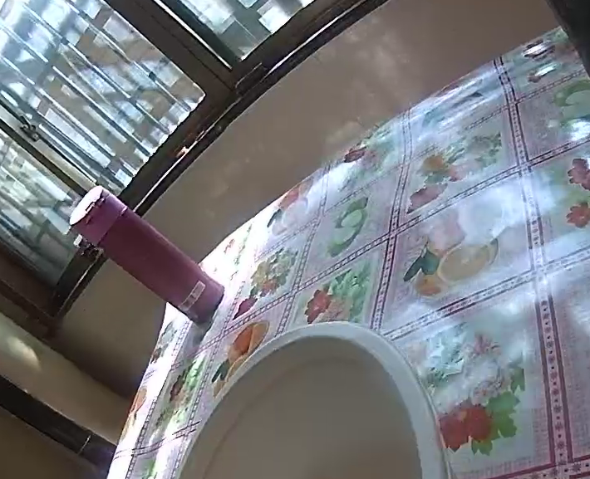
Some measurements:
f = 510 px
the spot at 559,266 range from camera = 25.6 cm
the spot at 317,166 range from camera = 142.5 cm
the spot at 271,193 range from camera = 151.2 cm
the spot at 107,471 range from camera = 193.2 cm
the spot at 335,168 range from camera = 65.4 cm
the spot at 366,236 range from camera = 46.4 cm
